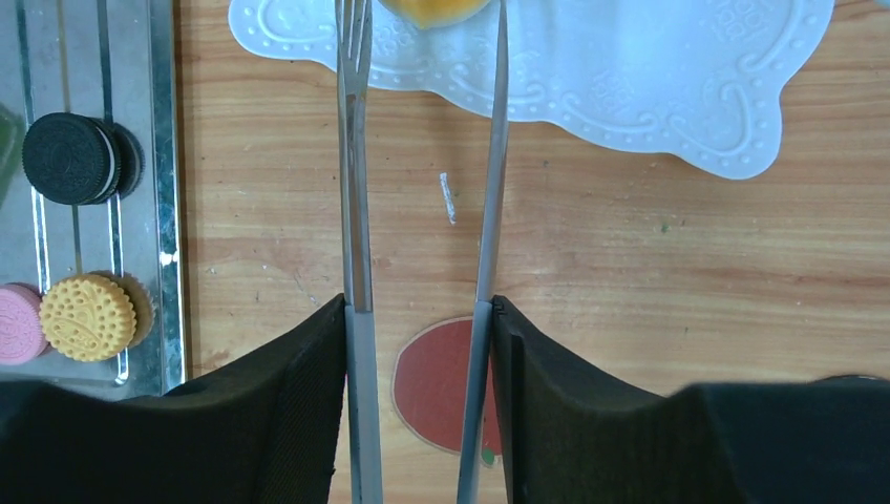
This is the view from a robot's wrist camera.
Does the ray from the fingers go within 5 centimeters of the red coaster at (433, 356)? Nope.
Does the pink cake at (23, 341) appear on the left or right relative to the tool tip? I'd say left.
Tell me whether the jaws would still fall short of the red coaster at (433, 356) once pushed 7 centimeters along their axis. Nope.
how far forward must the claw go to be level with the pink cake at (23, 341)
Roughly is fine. 4 centimeters from the fingertips.
